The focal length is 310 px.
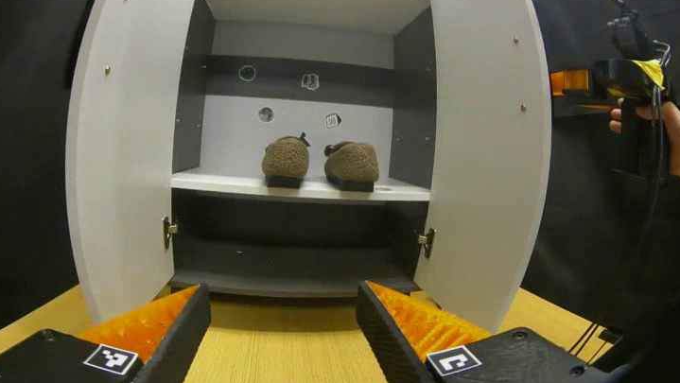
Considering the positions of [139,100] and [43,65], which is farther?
[43,65]

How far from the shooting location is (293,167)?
0.45 m

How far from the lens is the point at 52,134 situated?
60.0 cm

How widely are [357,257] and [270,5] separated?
2.314ft

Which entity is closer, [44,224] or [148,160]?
[148,160]

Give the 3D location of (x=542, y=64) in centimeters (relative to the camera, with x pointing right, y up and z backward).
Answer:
(24.4, 15.1, -26.4)

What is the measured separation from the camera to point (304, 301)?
2.160ft

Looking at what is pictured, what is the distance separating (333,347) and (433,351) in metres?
0.48

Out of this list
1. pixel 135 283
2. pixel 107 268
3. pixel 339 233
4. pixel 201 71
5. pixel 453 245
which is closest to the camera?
pixel 107 268

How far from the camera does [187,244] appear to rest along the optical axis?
0.65 meters

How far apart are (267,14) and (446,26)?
1.437ft

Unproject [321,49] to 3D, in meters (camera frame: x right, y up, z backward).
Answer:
(-0.039, 0.413, -0.700)

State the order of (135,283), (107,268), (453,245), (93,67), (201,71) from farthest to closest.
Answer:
(201,71)
(453,245)
(135,283)
(107,268)
(93,67)

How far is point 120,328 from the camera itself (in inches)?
3.33

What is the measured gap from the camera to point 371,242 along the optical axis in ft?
2.69

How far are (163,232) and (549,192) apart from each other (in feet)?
2.93

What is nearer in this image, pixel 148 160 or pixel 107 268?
pixel 107 268

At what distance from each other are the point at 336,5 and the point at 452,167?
46.8 centimetres

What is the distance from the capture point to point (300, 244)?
762 millimetres

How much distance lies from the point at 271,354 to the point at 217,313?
16.9cm

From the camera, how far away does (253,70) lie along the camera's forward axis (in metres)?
0.68

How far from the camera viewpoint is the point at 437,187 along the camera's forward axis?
534 millimetres

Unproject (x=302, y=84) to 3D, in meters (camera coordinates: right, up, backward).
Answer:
(-0.091, 0.306, -0.716)
